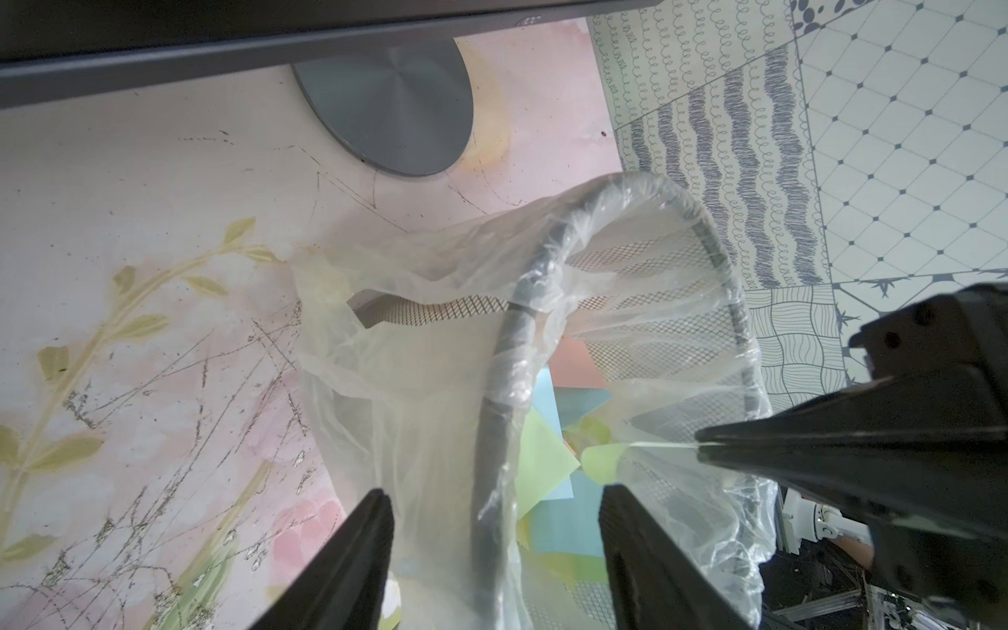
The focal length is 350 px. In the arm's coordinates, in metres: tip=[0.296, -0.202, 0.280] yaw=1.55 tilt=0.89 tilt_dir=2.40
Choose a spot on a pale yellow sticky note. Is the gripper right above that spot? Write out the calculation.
Pale yellow sticky note: pixel (547, 462)
Spot straight below the gripper: (497, 507)
Offset right in the image ≈ 0.101 m
Offset up in the image ≈ -0.020 m (measured parallel to the ground, though from here the point appears above the landing spot)
Image right, in the arm's axes = (cos(yaw), sin(yaw)) = (cos(1.55), sin(1.55)) = (0.021, 1.000)
Image up, in the arm's axes = (-sin(yaw), cos(yaw)) = (-1.000, 0.021)
Move = offset right × image right + offset up × image up = 0.101 × (0.021, 1.000) + (-0.020) × (-1.000, 0.021) = (0.022, 0.101) m
Goal = tip + move = (0.296, -0.202) + (0.022, 0.101) = (0.318, -0.101) m
Distance to move = √(0.022² + 0.101²) = 0.103 m
Lined up (within 0.02 m)? 0.103 ≥ 0.02, so no
